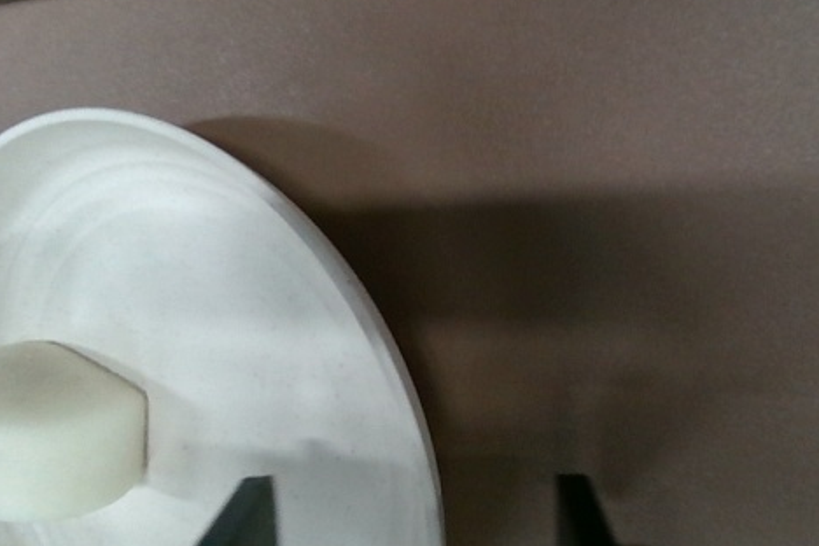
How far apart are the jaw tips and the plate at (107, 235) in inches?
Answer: Looks like 4.7 inches.
